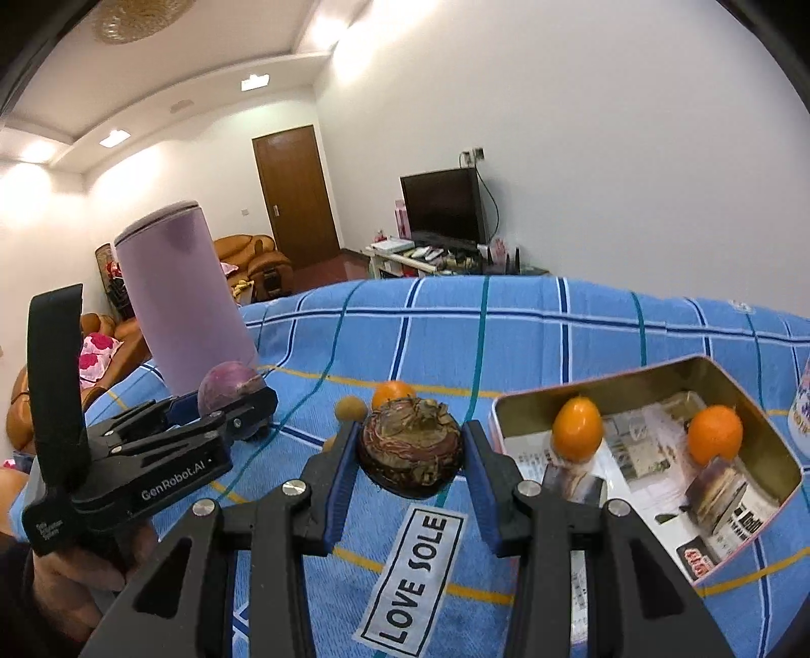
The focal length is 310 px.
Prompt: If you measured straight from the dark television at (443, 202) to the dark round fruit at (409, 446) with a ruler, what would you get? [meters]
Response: around 1.902 m

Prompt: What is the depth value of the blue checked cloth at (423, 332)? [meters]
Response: around 0.305 m

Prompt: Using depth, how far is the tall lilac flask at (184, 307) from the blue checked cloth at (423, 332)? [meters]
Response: around 0.261 m

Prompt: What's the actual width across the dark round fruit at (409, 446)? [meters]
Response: around 0.037 m

